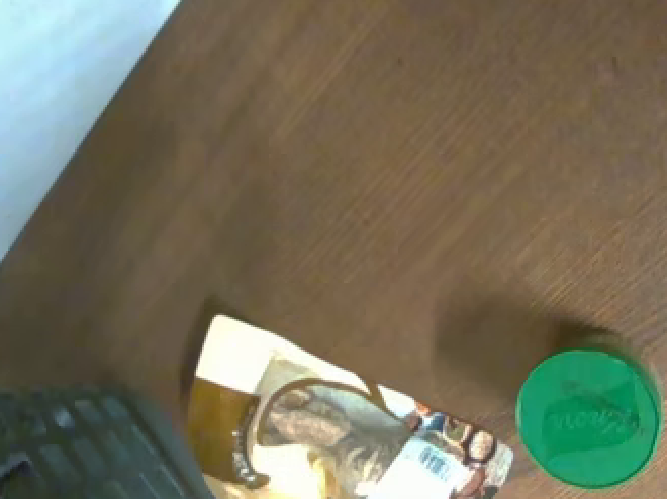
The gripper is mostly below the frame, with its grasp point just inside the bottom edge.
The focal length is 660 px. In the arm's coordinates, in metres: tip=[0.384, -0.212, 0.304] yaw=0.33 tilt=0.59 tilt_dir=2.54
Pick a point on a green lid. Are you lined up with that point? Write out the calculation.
Green lid: pixel (589, 409)
Going straight down, the gripper lands at: (576, 347)
Error right in the picture ≈ 0.006 m
Error up in the picture ≈ -0.029 m
Picture right, in the arm's axes = (cos(yaw), sin(yaw)) = (cos(0.33), sin(0.33)) = (0.946, 0.324)
Picture up, in the arm's axes = (-sin(yaw), cos(yaw)) = (-0.324, 0.946)
Move = error right * picture right + error up * picture up = 0.006 * (0.946, 0.324) + (-0.029) * (-0.324, 0.946) = (0.015, -0.025) m
Target = tip + move = (0.384, -0.212) + (0.015, -0.025) = (0.399, -0.237) m
Length of the move = sqrt(0.015^2 + (-0.025)^2) = 0.029 m
Lined up (within 0.02 m)? 0.029 >= 0.02, so no
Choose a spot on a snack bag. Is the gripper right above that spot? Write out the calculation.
Snack bag: pixel (306, 437)
Going straight down, the gripper lands at: (576, 347)
Error right in the picture ≈ -0.172 m
Error up in the picture ≈ -0.070 m
Picture right, in the arm's axes = (cos(yaw), sin(yaw)) = (cos(0.33), sin(0.33)) = (0.946, 0.324)
Picture up, in the arm's axes = (-sin(yaw), cos(yaw)) = (-0.324, 0.946)
Move = error right * picture right + error up * picture up = -0.172 * (0.946, 0.324) + (-0.070) * (-0.324, 0.946) = (-0.140, -0.122) m
Target = tip + move = (0.384, -0.212) + (-0.140, -0.122) = (0.244, -0.334) m
Length of the move = sqrt((-0.140)^2 + (-0.122)^2) = 0.186 m
Lined up (within 0.02 m)? 0.186 >= 0.02, so no
